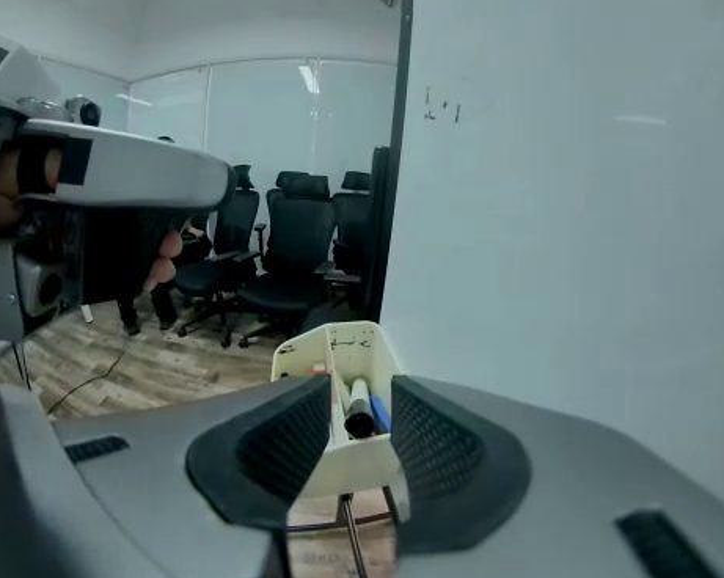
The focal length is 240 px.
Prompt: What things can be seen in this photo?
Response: Office chairs, a whiteboard, a holder with markers, gripper jaws, a hand, a wood-look floor, a cable.

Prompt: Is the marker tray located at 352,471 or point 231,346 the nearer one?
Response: The marker tray located at 352,471

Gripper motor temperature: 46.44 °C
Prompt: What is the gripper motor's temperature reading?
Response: The gripper motor temperature reads 46.44 °C.

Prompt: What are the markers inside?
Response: A cream-coloured holder.

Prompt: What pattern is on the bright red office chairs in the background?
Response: The office chairs are black, not red.

